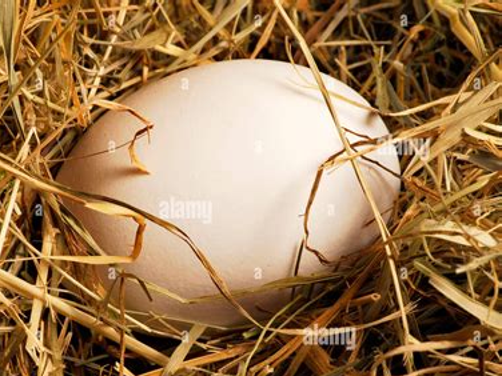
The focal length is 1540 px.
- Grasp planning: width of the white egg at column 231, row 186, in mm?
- For the white egg at column 231, row 186, the width is 42 millimetres.
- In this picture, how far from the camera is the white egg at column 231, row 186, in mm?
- The distance between the lens and the white egg at column 231, row 186 is 250 millimetres.
